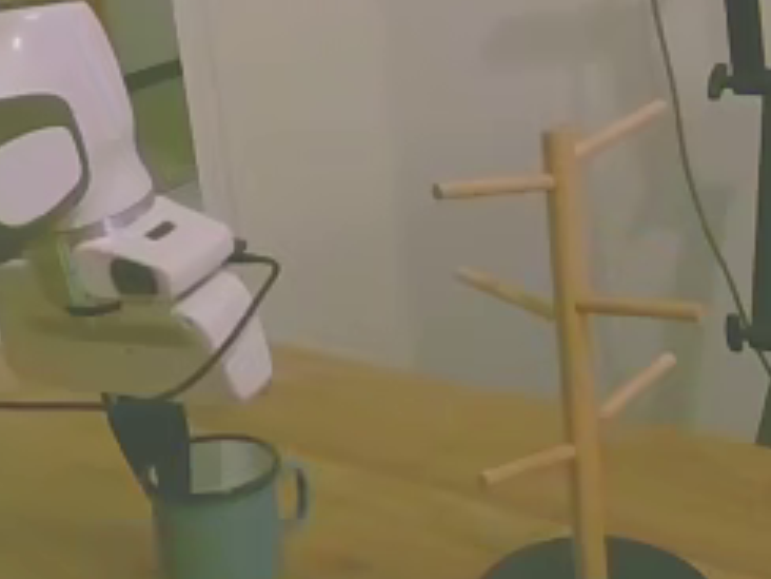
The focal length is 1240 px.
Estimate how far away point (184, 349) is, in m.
0.730
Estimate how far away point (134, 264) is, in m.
0.704
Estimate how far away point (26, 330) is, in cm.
81.2
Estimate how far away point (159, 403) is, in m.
0.775
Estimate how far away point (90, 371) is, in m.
0.790
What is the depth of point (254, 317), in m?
0.732
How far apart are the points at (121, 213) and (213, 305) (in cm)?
7.6
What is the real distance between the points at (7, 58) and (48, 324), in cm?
20.5
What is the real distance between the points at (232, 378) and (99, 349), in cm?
10.5
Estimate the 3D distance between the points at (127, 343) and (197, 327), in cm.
7.1
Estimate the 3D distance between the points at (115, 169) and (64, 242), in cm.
5.1
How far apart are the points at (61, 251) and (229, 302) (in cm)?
10.1
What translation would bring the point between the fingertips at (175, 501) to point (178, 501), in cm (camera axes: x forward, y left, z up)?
-1.2, -0.3, 0.3
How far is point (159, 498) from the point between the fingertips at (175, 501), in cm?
1.4
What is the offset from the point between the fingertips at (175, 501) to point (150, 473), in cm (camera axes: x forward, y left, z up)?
-1.5, 1.5, 2.2
